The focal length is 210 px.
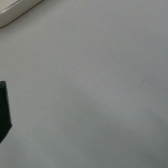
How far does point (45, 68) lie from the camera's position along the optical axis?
0.16 m

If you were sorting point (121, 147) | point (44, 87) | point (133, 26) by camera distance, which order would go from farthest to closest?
point (133, 26), point (44, 87), point (121, 147)

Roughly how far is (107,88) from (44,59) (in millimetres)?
56

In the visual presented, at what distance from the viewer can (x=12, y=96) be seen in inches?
5.91

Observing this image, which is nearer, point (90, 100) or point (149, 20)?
point (90, 100)

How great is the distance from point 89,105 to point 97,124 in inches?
0.57

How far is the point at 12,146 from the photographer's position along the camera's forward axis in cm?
13.0

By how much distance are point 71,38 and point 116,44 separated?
39 mm

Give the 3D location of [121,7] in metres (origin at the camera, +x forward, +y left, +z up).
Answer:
(0.184, -0.034, 0.069)

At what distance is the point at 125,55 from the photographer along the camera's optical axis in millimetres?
155

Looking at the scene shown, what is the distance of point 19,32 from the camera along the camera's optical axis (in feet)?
0.61

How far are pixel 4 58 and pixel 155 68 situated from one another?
119 millimetres

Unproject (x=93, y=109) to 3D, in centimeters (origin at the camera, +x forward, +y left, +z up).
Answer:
(13.6, -0.7, -1.6)

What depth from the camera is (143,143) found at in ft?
0.39

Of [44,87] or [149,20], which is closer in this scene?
[44,87]

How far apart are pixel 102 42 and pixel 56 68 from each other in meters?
0.04

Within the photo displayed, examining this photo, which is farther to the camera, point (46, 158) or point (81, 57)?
point (81, 57)

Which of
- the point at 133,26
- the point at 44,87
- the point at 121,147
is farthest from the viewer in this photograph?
the point at 133,26

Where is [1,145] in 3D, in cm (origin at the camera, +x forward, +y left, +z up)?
(13.0, 5.0, -3.8)

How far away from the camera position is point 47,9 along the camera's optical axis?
7.79 inches

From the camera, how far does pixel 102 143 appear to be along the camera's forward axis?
0.12 metres

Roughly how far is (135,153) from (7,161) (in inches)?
2.91

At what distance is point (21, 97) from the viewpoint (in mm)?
148
